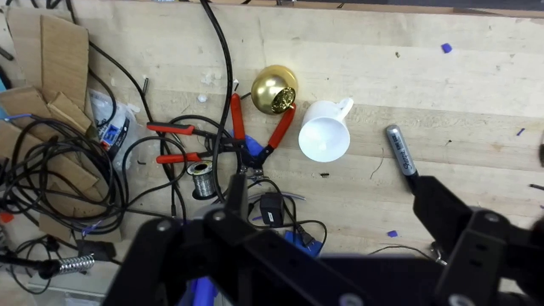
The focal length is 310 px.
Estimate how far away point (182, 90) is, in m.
0.528
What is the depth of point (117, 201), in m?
0.626
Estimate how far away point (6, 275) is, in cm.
85.1
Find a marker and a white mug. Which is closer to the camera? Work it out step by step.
Marker: at (393, 133), depth ≈ 49.3 cm
White mug: at (324, 135), depth ≈ 44.6 cm
Compare the depths: 44.6 < 49.3
Closer: white mug
